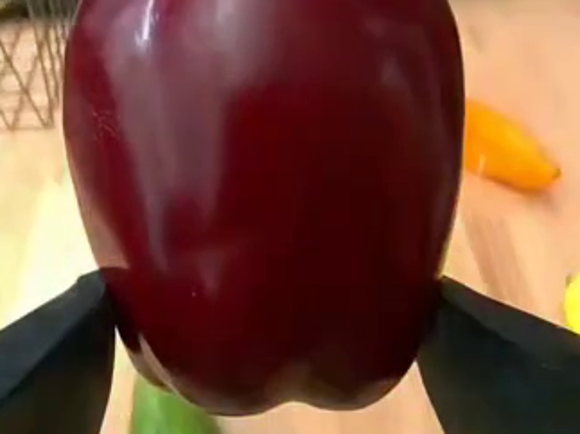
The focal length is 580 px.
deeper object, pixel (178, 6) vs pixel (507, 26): pixel (507, 26)
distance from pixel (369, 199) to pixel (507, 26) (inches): 20
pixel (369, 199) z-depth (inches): 3
